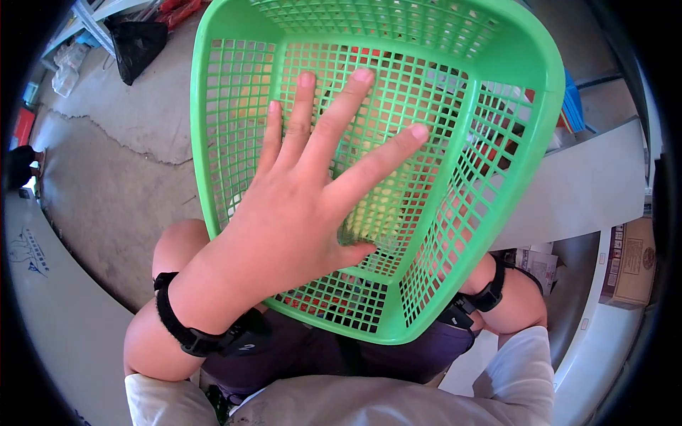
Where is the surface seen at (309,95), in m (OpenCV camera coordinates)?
(-0.022, -0.087, 0.150)

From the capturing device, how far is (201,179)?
0.493 feet

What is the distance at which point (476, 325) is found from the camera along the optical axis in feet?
0.882

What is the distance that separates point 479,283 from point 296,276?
19.5 cm

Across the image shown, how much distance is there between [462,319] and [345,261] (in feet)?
0.626

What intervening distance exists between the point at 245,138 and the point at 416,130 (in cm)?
13.8

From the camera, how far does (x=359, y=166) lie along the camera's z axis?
12.8 cm

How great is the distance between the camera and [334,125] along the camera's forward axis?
0.426 feet

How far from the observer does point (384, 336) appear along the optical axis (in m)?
0.188

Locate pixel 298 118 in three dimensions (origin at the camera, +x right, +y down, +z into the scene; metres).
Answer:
(-0.030, -0.068, 0.153)

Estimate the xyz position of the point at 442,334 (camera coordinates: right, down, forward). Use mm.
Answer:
(166, 199, 276)

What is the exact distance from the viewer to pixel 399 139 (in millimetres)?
129

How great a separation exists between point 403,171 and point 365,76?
0.244ft

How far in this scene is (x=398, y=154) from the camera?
0.128 m

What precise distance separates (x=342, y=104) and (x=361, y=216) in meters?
0.092

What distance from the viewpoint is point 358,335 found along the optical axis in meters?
0.197

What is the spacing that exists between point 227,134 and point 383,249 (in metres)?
0.175

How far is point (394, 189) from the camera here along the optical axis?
0.527 feet
